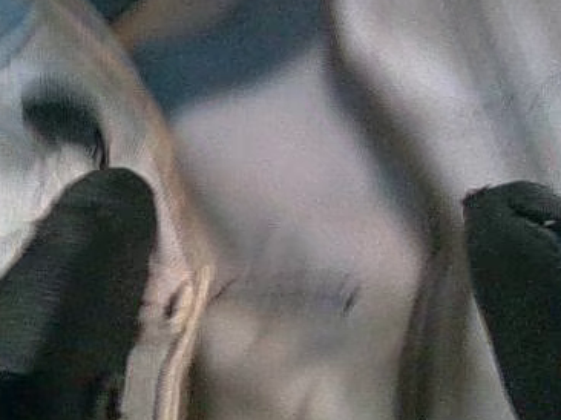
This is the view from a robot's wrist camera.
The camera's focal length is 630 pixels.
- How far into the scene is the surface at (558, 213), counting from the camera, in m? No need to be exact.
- Approximately 0.08 meters.
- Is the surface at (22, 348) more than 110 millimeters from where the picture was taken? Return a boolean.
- False
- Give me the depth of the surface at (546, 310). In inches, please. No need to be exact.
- Approximately 3 inches.
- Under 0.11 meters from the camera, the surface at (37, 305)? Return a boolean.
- True
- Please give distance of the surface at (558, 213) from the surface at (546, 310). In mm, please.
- Approximately 14 millimeters.
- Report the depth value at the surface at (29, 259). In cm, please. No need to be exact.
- Approximately 7 centimeters.
